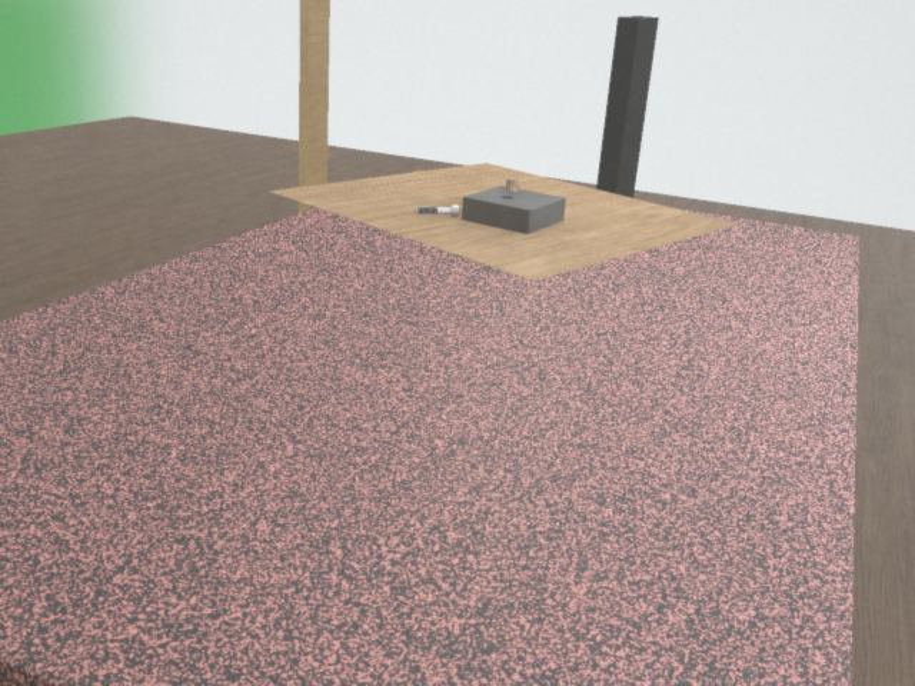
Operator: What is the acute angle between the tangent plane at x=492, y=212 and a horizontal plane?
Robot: 90°
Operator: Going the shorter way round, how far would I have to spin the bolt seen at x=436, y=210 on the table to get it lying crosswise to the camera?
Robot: 13°
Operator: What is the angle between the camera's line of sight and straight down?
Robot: 68°
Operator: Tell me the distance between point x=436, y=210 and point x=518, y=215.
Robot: 10 cm
